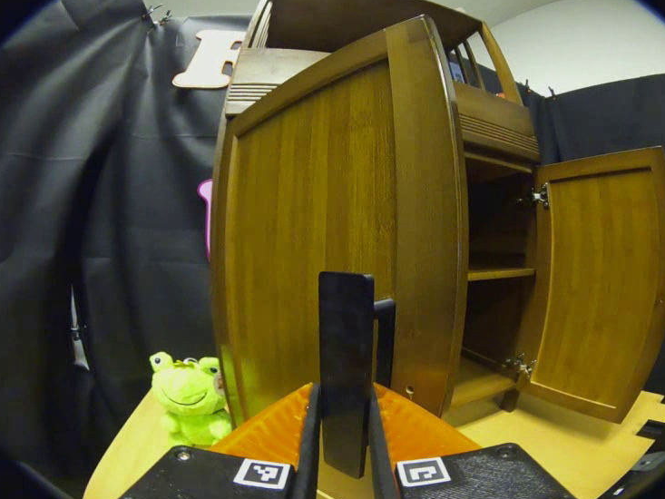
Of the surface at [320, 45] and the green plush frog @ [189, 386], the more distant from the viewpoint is the surface at [320, 45].
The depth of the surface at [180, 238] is 24.4 inches.
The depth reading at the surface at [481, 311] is 24.1 inches.
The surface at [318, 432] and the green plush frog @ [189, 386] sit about 13.6 inches from each other.
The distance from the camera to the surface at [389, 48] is 5.4 inches.
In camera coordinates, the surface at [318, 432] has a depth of 3.7 inches.
